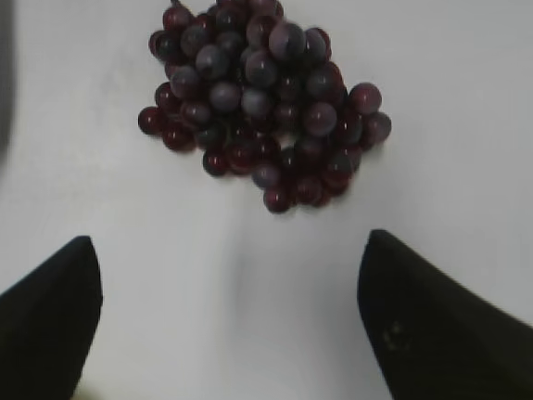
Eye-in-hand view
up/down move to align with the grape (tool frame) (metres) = up 0.015
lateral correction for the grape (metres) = right 0.016
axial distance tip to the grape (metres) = 0.136
